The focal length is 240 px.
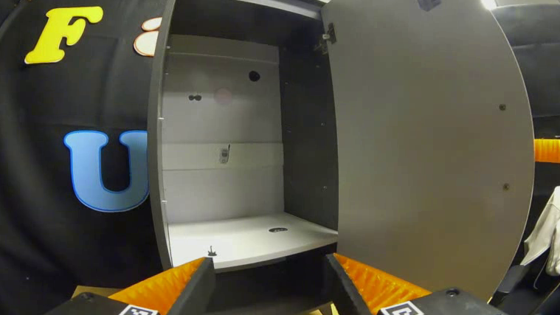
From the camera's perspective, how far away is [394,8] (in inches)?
12.57

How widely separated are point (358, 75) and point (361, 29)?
0.382 feet

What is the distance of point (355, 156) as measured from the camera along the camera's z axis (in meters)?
0.46

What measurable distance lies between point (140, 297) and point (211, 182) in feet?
1.89

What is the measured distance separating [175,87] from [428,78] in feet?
2.03

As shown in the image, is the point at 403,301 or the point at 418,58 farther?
the point at 418,58

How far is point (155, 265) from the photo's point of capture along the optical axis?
2.294ft

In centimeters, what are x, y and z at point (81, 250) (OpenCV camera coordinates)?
(-68.7, 38.8, 54.8)

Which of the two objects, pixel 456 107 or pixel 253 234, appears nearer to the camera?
pixel 456 107

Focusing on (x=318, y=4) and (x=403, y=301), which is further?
(x=318, y=4)

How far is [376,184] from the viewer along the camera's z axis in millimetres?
413

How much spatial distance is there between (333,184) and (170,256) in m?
0.38

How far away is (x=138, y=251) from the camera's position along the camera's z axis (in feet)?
2.21

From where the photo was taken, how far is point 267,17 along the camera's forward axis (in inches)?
19.21

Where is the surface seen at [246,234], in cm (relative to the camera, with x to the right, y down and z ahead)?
(-7.8, 20.9, 52.6)

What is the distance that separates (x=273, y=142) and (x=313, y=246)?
38.9 cm

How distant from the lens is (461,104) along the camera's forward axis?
260 millimetres

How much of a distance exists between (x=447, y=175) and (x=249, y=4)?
53.8cm

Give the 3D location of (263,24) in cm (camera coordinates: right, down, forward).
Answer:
(-4.1, -40.5, 54.1)

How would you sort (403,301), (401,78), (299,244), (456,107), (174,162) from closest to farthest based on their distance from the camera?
(403,301), (456,107), (401,78), (299,244), (174,162)

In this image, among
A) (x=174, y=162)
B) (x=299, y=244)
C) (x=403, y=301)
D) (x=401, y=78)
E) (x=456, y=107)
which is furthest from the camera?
(x=174, y=162)

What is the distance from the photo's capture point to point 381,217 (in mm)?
403

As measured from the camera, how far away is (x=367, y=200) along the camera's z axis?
431mm
